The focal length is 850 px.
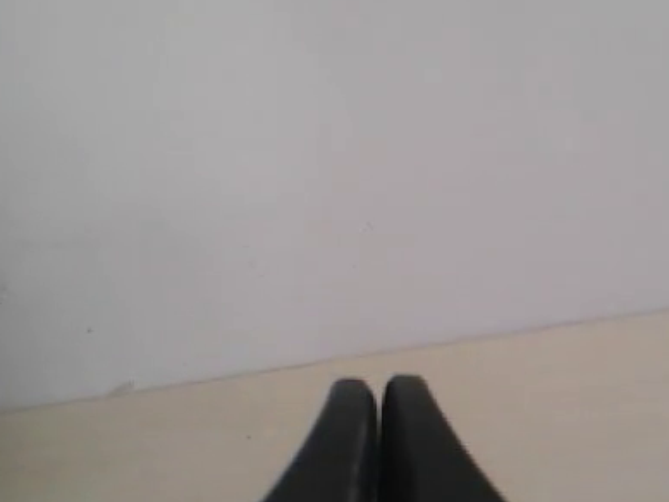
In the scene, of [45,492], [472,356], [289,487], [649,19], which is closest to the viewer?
[289,487]

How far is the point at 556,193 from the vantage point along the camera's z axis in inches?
26.38

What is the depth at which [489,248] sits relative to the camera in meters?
0.694

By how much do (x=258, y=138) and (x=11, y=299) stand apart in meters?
0.251

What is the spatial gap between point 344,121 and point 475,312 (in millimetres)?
204

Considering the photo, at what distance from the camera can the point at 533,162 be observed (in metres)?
0.658

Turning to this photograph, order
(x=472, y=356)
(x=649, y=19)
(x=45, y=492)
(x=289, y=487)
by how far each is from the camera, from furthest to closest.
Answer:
(x=472, y=356) → (x=45, y=492) → (x=649, y=19) → (x=289, y=487)

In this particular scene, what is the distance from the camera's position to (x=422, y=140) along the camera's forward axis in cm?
65.2

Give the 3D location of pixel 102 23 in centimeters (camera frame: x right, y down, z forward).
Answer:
(-16.7, -16.4, 61.7)

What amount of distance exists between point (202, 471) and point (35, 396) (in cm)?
20.3

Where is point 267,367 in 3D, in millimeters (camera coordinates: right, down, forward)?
(-58, 101, 749)

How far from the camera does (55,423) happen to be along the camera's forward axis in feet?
2.438

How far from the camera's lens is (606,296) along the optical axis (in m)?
0.714

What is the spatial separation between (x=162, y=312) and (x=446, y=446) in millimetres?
649

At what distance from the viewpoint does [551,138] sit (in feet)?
2.129

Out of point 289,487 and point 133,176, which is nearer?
point 289,487

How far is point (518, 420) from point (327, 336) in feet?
0.604

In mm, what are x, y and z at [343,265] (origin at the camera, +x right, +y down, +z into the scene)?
(7, 12, 703)

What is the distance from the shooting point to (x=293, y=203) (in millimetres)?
679

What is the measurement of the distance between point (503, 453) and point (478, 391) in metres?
0.077

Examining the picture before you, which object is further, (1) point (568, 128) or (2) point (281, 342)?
(2) point (281, 342)

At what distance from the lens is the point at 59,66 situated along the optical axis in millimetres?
632
